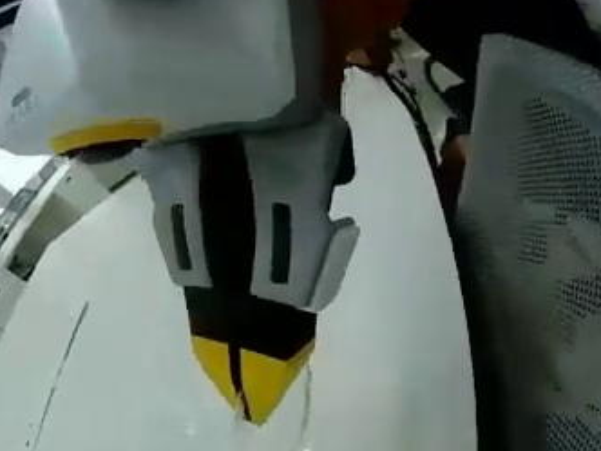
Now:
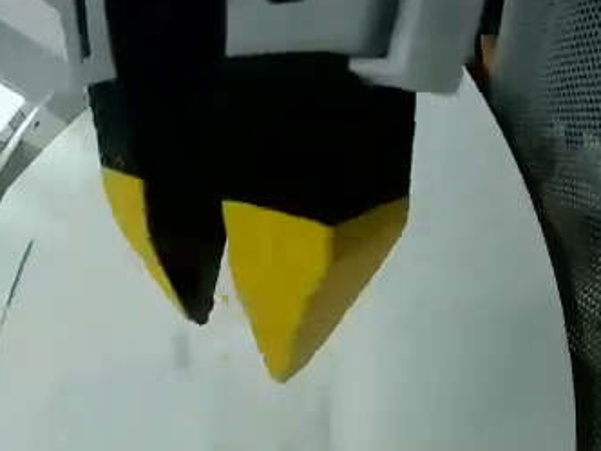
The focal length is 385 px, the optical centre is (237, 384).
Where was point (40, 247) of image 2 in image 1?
[92, 310]
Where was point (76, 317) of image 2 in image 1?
[138, 378]
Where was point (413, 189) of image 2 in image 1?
[388, 303]
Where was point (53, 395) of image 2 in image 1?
[117, 437]
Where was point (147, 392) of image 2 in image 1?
[202, 436]
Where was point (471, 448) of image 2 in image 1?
out of view
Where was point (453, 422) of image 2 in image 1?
out of view
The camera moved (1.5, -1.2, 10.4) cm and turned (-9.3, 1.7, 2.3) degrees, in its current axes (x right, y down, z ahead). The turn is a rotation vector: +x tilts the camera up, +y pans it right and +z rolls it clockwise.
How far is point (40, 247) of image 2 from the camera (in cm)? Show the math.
In image 1: (92, 310)
Lens distortion: too large to triangulate
Estimated depth ≈ 47.0 cm
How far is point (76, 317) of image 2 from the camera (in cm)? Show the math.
In image 1: (138, 378)
Lens distortion: too large to triangulate
Estimated depth ≈ 32.3 cm
